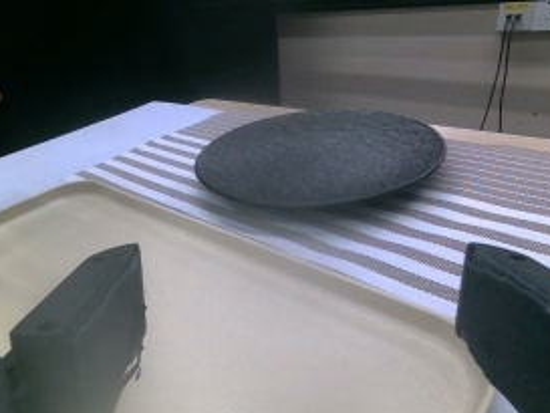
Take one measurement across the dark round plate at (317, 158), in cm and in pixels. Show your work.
Actual size ≈ 20.1 cm
Opposite edges: (198, 159), (444, 159)
Apparent size = 444 − 198 = 246 px
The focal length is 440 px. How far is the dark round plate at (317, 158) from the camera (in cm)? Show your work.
Distance from the camera = focal length × actual size / apparent size = 440 × 20.1 / 246 = 36.0 cm
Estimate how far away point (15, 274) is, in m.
0.300
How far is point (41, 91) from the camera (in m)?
0.823
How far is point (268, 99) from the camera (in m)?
1.442
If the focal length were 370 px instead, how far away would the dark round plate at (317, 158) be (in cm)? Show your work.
Distance from the camera = focal length × actual size / apparent size = 370 × 20.1 / 246 = 30.2 cm
